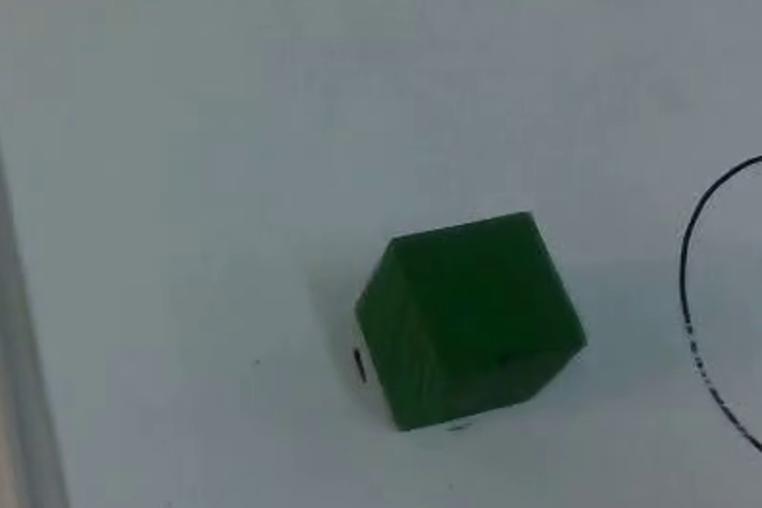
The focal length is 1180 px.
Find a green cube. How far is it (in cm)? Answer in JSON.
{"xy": [464, 324], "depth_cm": 35.6}
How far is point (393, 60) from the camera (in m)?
0.476
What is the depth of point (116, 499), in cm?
37.0
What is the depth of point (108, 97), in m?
0.445
